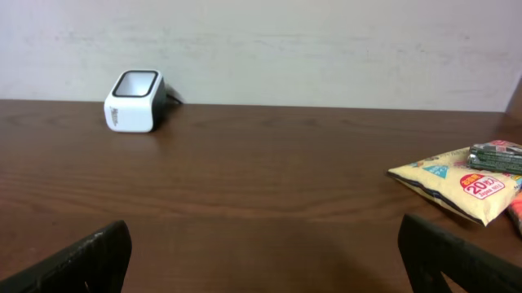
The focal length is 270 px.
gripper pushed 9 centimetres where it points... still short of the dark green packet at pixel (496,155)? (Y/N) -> Y
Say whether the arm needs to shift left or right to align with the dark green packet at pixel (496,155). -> Right
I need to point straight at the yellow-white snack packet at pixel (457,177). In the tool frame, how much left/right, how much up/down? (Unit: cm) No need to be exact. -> 24 centimetres to the right / 10 centimetres down
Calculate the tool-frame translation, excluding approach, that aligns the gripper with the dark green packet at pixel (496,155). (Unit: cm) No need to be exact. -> 29 centimetres to the right / 7 centimetres down
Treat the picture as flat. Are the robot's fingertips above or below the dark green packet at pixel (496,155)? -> Below
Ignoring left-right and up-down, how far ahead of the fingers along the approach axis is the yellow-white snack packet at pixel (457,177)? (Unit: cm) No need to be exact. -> 21 centimetres
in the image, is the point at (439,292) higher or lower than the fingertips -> Lower
